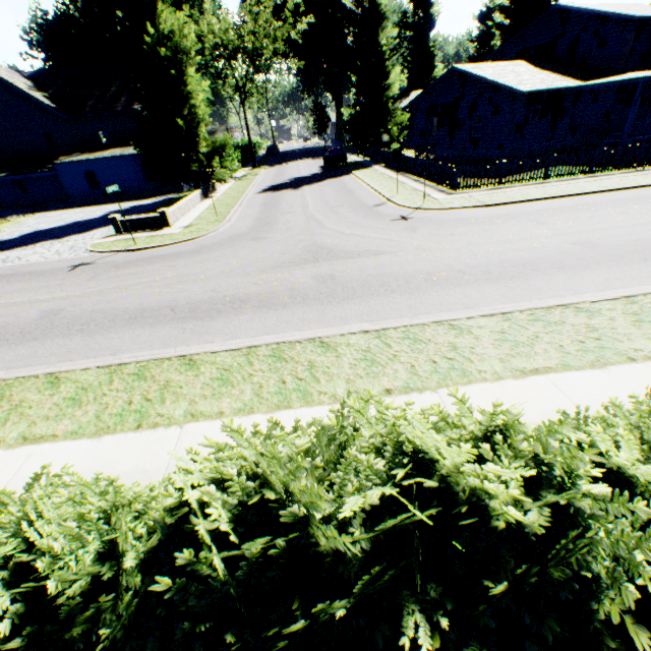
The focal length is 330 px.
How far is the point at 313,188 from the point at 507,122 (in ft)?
46.6

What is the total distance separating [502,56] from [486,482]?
4235 cm

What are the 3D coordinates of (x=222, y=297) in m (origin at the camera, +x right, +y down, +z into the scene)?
(-2.92, -0.79, 9.22)

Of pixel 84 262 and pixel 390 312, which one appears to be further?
pixel 84 262

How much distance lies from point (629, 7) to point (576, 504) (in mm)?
43101

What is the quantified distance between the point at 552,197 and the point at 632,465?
51.0 ft

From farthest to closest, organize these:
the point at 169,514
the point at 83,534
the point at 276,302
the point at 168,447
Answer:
the point at 276,302, the point at 168,447, the point at 169,514, the point at 83,534

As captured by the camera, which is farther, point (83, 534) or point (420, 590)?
point (83, 534)

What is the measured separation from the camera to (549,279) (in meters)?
8.18

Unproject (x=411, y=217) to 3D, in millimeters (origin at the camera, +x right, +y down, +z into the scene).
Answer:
(3798, -4787, 14383)

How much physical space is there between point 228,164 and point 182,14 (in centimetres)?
849

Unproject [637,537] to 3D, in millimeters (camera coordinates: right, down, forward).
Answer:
(2340, 1592, 2443)

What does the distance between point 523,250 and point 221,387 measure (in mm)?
9492

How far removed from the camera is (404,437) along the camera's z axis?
3.24 metres

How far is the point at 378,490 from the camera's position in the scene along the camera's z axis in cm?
281

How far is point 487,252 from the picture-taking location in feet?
32.9

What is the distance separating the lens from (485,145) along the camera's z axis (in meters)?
24.7

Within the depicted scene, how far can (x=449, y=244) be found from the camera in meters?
11.0

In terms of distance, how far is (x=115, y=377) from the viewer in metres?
6.30

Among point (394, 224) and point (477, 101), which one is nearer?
point (394, 224)

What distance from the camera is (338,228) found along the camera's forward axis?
46.1 ft

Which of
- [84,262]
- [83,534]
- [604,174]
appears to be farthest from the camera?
[604,174]

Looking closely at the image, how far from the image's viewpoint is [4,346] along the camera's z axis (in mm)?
8086
